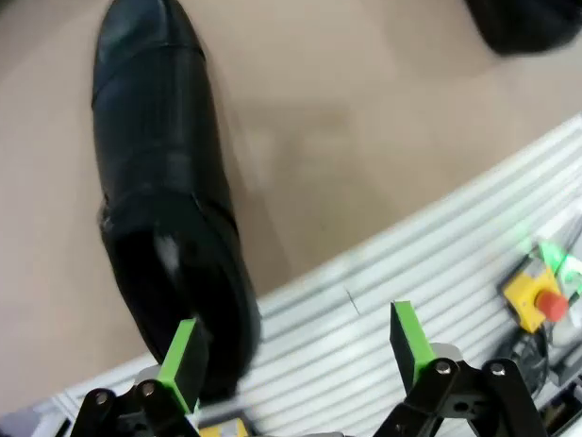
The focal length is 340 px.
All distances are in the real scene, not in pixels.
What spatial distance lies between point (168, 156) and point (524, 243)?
49.3cm

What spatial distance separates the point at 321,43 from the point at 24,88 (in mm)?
244

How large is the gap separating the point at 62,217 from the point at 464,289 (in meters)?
0.482

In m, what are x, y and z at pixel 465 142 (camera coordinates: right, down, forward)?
(0.142, -0.062, 0.250)

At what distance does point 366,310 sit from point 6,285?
1.363ft

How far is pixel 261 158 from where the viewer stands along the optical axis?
239mm

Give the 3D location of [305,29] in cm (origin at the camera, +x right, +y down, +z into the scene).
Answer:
(1.0, -13.6, 22.1)

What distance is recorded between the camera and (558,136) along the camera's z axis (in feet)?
1.307

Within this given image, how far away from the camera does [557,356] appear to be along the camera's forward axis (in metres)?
0.473

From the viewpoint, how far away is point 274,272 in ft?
0.844

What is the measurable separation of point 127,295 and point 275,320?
28.0cm

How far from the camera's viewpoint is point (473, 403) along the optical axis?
0.267ft

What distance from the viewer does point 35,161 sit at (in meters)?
0.221

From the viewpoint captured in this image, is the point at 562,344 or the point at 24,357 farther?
the point at 562,344

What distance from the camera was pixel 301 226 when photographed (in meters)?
0.252

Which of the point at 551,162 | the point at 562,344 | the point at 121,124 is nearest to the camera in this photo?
the point at 121,124

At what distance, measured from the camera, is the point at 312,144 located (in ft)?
0.788

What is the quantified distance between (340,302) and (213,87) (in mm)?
301

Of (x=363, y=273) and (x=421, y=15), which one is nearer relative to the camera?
(x=421, y=15)

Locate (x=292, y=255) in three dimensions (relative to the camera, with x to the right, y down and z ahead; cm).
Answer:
(0.1, 2.8, 25.6)

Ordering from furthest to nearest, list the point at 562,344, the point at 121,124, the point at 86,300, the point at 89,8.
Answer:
the point at 562,344 > the point at 86,300 > the point at 89,8 > the point at 121,124

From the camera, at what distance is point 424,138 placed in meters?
0.246

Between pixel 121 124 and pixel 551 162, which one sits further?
pixel 551 162
